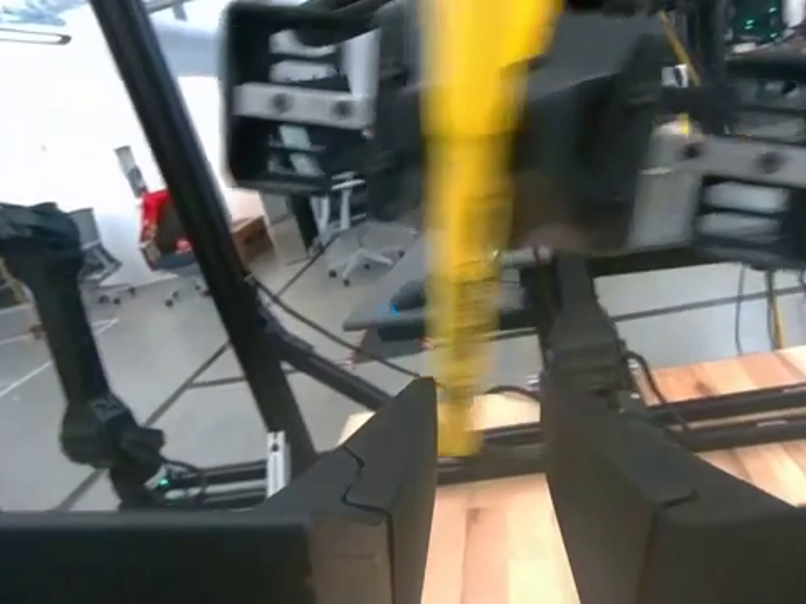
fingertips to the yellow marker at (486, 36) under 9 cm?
Yes.
